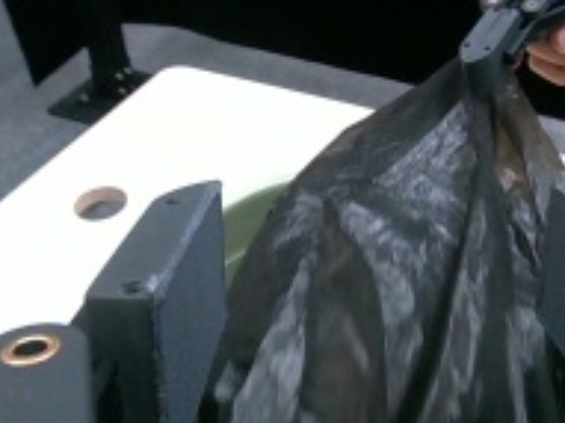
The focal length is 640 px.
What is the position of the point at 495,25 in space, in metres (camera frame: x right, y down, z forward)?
(0.101, -0.088, 0.295)

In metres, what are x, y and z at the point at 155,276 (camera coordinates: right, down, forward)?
(-0.015, 0.008, 0.077)

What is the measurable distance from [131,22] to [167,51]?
7.36 inches

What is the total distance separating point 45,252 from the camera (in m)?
0.559

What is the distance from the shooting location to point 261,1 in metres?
1.602

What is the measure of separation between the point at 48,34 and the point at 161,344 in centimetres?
182.3

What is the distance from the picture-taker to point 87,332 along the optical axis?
2.93 inches

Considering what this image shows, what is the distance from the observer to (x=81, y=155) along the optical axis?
66.2 cm

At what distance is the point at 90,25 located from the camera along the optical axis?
1.760 meters

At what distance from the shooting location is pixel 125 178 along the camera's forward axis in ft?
2.067

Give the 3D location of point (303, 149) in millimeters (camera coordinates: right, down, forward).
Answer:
(22, -64, 655)

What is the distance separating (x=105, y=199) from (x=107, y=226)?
38mm

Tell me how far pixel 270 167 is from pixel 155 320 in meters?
0.564

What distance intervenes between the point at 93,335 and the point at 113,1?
6.016 feet

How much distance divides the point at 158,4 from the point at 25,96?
526 millimetres

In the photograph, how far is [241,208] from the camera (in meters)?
0.302

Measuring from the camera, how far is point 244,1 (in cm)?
163.2

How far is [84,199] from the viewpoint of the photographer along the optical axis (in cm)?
61.0
